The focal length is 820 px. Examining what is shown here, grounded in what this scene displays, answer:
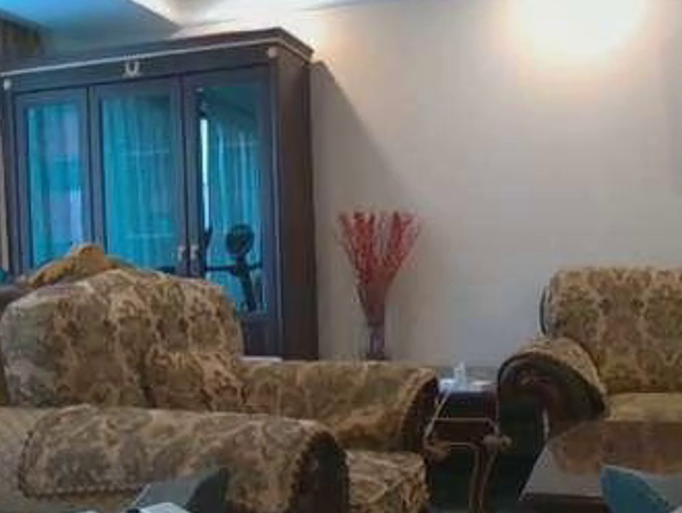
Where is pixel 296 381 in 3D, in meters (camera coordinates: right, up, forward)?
(-0.134, -0.394, 2.546)

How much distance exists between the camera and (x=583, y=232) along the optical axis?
3.65 m

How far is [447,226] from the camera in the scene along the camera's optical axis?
3.85 m

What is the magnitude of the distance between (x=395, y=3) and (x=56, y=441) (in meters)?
2.91

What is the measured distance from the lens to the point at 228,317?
2643 mm

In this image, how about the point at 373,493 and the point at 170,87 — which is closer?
the point at 373,493

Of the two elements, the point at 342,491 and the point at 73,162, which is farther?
the point at 73,162

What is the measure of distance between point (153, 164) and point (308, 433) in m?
2.65

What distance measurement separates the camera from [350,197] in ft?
13.16

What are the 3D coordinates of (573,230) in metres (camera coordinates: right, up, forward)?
(1.058, 0.113, 3.663)

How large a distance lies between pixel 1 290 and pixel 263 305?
192.8cm

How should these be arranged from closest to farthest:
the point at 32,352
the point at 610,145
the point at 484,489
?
the point at 32,352
the point at 484,489
the point at 610,145

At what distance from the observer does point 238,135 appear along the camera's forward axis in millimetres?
3808

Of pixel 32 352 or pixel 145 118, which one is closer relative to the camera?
pixel 32 352

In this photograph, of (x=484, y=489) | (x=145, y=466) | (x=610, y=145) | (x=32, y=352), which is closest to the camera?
(x=145, y=466)

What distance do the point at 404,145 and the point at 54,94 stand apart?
1.75 meters

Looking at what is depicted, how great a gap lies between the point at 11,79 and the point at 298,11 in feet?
4.82

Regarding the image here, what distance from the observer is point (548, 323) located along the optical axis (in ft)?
11.25

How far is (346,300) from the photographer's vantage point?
13.171 ft

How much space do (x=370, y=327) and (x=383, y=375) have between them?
1.31 meters

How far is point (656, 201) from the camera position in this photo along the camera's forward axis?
11.652ft

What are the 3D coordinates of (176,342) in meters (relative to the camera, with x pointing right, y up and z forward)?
(-0.455, -0.243, 2.292)

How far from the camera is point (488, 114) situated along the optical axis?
3804mm
